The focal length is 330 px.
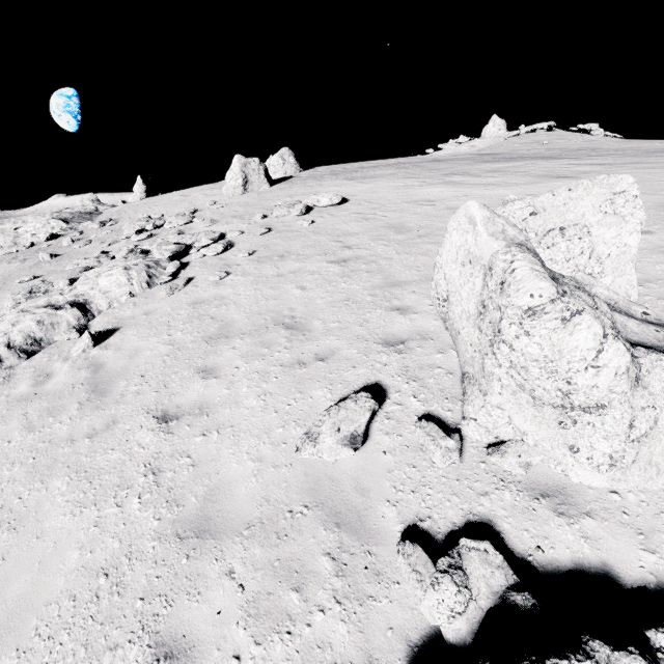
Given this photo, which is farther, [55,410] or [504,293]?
[55,410]

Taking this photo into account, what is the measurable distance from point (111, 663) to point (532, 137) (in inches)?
1766

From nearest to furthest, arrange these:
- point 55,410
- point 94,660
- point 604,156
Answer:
point 94,660 → point 55,410 → point 604,156

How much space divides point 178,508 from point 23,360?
23.0ft

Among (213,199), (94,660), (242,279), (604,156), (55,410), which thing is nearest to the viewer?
(94,660)

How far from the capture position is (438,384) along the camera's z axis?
527 cm

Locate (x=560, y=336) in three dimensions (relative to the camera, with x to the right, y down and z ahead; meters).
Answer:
(2.25, 0.05, 3.27)

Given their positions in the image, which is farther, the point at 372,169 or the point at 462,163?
the point at 372,169

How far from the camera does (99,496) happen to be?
4.77 m

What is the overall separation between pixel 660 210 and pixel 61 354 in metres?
16.1

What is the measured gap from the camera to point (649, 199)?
32.3 ft

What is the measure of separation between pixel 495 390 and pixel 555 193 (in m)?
4.66

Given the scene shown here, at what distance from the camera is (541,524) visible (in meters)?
3.52

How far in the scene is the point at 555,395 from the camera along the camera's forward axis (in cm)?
360

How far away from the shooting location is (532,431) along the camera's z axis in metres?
3.95

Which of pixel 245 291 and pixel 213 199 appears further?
pixel 213 199

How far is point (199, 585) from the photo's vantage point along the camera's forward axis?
3646mm

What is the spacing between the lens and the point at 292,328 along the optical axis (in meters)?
7.31

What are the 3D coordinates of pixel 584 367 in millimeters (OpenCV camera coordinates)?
(2451, 347, 3221)

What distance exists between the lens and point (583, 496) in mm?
3654

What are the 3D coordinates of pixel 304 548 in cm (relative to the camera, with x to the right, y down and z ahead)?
(-31, 245, 375)

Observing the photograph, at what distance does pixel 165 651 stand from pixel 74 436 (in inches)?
160

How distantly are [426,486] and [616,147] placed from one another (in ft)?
89.6
